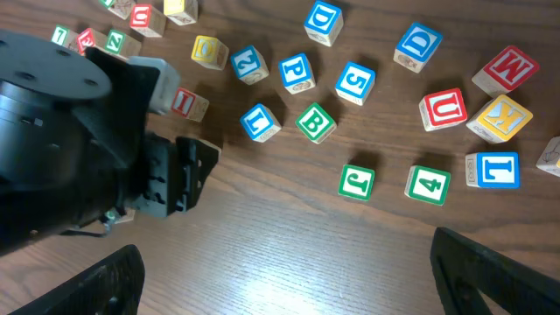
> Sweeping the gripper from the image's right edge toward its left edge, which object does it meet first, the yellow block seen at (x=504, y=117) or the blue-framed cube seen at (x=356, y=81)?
the yellow block
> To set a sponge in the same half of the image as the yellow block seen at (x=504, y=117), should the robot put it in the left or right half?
right
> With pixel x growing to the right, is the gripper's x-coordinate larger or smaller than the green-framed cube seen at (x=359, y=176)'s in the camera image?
smaller
